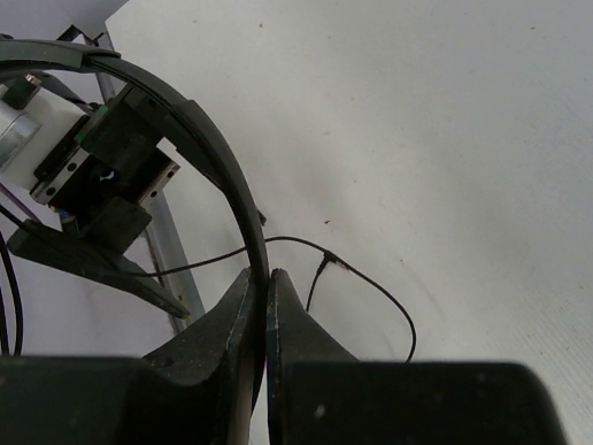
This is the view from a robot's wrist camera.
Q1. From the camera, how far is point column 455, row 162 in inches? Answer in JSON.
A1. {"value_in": 16.1}

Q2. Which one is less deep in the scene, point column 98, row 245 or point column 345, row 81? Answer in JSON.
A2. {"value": "point column 98, row 245"}

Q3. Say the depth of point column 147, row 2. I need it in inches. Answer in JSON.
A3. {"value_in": 27.6}

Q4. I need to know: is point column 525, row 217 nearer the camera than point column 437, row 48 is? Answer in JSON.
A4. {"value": true}

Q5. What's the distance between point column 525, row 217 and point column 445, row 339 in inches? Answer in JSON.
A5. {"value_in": 4.7}

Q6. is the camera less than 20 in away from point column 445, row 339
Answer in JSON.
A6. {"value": true}

